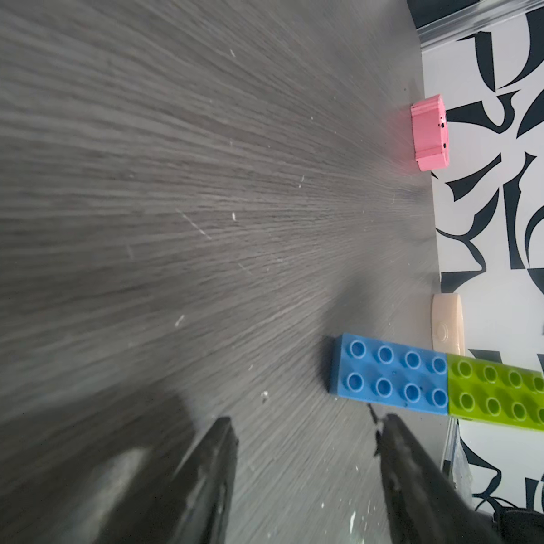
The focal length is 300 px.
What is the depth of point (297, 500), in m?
0.14
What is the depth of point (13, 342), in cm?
6.0
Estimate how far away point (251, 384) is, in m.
0.12
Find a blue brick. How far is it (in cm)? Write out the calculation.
Pixel: (380, 371)
Endpoints: (333, 363), (447, 384)
Size in pixels = sqrt((447 - 333)^2 + (384 - 363)^2) = 116 px
True size: about 6.0 cm
Distance from the camera = focal length * true size / size in pixels = 300 * 6.0 / 116 = 15.5 cm
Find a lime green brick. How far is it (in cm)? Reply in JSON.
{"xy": [495, 393], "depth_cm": 15.8}
